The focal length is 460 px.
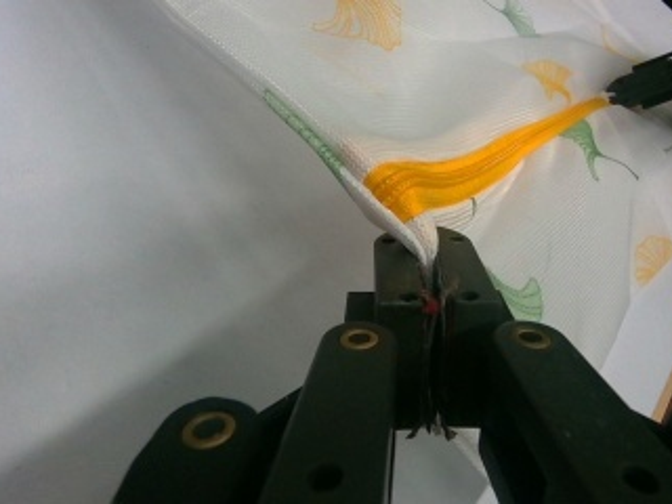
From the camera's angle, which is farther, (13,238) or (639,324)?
(639,324)

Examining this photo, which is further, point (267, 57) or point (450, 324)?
point (267, 57)

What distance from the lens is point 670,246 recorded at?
238 millimetres

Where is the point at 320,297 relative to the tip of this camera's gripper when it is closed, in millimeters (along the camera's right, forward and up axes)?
(-24, 33, -7)

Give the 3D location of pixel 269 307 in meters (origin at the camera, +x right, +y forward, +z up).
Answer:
(-0.019, 0.137, -0.016)

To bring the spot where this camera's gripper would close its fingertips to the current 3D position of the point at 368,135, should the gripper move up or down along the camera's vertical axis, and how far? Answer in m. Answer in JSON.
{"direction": "up", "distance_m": 0.056}

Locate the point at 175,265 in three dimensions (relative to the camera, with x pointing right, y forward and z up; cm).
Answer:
(-4.5, 13.3, -0.4)

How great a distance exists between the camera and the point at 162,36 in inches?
6.72

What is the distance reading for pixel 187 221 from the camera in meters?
0.14

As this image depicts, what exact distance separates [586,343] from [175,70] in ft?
0.63

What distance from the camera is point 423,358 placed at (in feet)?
0.26

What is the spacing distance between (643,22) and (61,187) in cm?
48.0

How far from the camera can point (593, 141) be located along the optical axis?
25.6 centimetres

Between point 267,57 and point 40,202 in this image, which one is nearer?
point 40,202

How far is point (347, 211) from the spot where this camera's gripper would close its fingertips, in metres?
0.06

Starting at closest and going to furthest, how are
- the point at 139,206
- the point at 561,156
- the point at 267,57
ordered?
the point at 139,206
the point at 267,57
the point at 561,156

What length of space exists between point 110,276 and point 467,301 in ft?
0.31

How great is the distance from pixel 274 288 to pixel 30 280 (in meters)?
0.06

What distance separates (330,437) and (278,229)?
103 millimetres

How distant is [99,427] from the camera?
0.11 metres

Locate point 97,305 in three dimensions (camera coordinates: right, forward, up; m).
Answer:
(-0.060, 0.121, -0.014)

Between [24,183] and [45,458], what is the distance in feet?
0.23

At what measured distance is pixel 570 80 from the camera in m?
0.28

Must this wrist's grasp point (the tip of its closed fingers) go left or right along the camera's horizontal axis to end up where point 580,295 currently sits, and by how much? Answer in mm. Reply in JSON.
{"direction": "right", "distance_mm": 90}

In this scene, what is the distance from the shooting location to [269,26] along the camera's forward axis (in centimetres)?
19.9

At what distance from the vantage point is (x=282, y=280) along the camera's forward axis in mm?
143

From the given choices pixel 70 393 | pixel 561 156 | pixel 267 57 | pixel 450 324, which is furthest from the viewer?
pixel 561 156
